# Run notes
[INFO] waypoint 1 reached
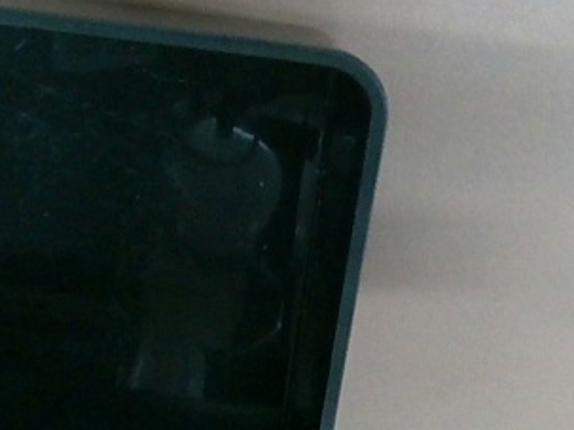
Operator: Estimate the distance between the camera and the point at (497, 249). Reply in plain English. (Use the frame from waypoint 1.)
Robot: Relative to the camera, the point at (497, 249) sits at a depth of 0.278 m.
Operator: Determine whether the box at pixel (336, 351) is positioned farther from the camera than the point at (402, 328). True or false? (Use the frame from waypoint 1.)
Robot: false
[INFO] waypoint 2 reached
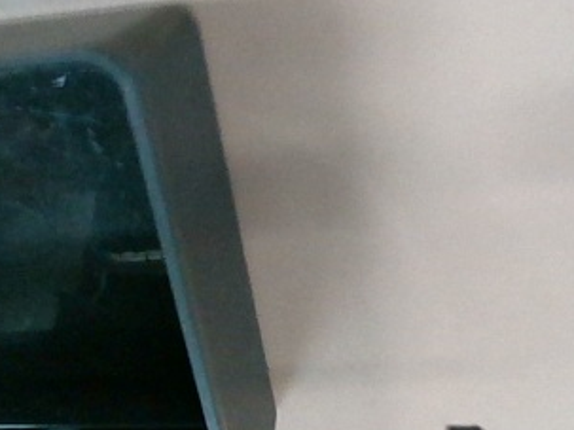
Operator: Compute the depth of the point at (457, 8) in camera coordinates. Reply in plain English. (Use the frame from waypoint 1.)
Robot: The depth of the point at (457, 8) is 0.246 m.
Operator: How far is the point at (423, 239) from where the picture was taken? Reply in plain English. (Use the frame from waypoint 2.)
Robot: The range from the camera to the point at (423, 239) is 0.310 m.
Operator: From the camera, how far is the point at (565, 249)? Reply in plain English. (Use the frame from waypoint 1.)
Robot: The range from the camera to the point at (565, 249) is 0.276 m.
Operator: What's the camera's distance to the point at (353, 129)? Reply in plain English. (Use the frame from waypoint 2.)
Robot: The point at (353, 129) has a depth from the camera of 0.291 m.
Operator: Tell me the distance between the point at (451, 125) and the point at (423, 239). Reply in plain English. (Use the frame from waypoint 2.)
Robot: From the point at (451, 125) to the point at (423, 239) it is 0.052 m.
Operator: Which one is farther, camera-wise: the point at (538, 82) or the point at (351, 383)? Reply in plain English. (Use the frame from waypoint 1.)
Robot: Of the point at (538, 82) and the point at (351, 383), the one sitting further away is the point at (351, 383).
